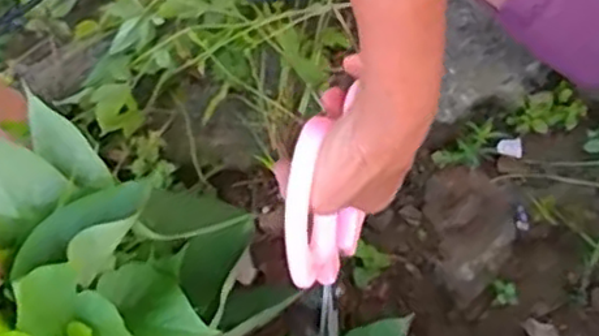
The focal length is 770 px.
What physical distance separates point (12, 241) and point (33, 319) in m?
0.061

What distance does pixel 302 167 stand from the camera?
408 millimetres

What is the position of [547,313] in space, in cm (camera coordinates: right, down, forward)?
(20.4, 12.0, 62.3)

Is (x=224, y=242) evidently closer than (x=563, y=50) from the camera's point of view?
Yes

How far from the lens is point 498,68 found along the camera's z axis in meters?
0.653

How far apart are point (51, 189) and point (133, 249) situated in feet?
0.181

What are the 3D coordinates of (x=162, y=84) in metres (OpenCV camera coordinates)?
(-0.133, -0.084, 0.784)

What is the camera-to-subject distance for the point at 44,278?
39.7 cm

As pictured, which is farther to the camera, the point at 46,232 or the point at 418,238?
the point at 418,238

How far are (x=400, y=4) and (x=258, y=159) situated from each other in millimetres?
450

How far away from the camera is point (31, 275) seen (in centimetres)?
39.5

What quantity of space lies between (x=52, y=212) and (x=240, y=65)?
360mm

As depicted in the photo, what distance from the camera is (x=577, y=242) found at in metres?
0.625

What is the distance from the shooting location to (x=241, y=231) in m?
0.472

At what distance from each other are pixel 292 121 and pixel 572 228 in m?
0.267

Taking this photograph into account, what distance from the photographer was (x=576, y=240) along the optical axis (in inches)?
24.58

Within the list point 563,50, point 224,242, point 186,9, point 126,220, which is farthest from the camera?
point 186,9

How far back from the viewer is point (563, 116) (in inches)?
24.81

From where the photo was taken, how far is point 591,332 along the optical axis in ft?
1.994

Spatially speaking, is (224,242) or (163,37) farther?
(163,37)

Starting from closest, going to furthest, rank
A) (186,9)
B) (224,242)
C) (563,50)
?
(224,242) < (563,50) < (186,9)

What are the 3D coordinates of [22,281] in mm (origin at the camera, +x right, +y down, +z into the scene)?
(-129, 53, 396)

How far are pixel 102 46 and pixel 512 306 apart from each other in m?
0.503
